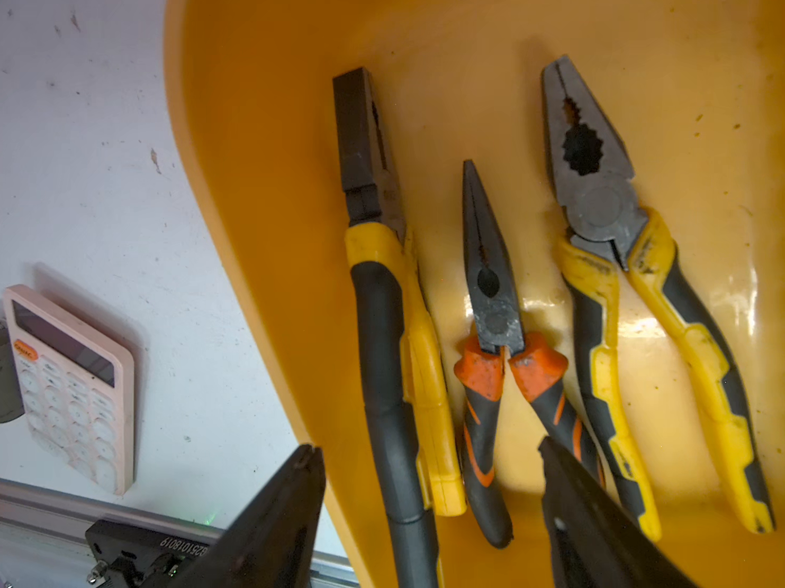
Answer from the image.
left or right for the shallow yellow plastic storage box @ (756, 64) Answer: right
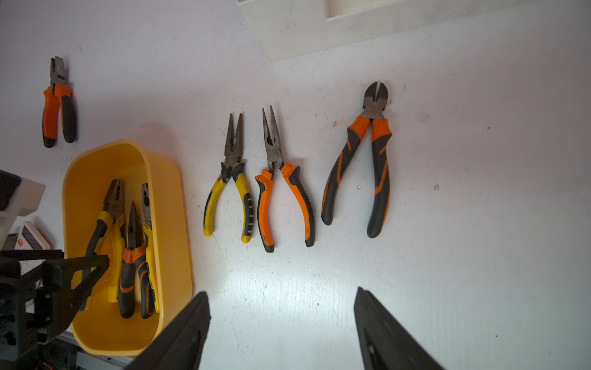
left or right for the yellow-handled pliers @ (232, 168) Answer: left
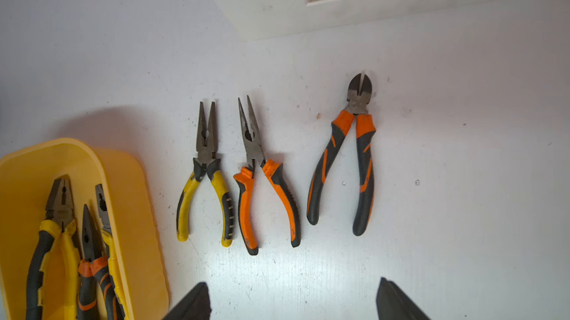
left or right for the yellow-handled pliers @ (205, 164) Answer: left
